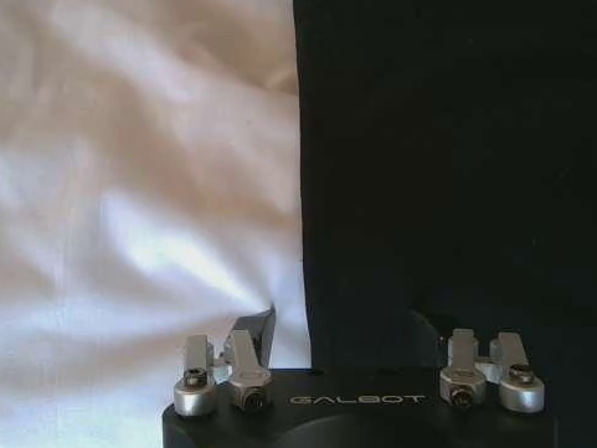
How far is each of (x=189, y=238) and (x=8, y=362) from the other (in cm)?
8.4

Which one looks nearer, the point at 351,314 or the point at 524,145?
the point at 351,314

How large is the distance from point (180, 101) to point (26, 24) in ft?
0.353

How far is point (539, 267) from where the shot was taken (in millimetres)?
232

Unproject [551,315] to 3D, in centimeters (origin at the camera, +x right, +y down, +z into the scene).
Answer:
(11.9, 4.3, 22.6)

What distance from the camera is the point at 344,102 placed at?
260 mm

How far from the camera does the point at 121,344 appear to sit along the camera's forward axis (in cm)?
20.1

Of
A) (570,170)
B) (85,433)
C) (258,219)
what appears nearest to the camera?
(85,433)

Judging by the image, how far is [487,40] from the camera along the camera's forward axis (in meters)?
0.299

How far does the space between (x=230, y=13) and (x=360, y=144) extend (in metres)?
0.132

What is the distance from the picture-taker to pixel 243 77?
0.269m

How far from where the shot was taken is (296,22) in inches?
11.95

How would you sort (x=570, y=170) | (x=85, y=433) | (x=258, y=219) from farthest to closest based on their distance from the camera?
(x=570, y=170) → (x=258, y=219) → (x=85, y=433)

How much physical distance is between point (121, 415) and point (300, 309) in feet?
0.270

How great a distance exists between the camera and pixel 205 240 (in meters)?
0.219

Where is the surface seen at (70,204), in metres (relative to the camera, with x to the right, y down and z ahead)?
(-0.101, -0.009, 0.220)

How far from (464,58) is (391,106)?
0.216 ft

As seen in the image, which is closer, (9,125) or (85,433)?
(85,433)

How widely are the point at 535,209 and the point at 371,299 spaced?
0.102 m

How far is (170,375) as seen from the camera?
0.657 ft

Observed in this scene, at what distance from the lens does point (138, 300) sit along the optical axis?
0.681 feet

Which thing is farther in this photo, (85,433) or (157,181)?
(157,181)

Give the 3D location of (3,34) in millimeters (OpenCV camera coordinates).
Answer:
(-162, -105, 271)
